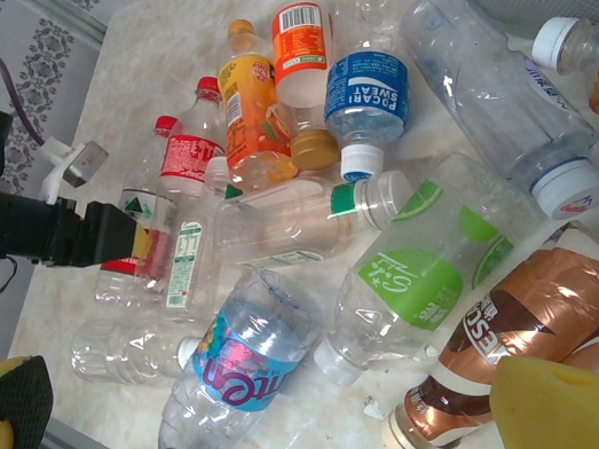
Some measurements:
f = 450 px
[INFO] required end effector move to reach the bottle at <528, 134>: 143 mm right, 2 mm up and 169 mm forward
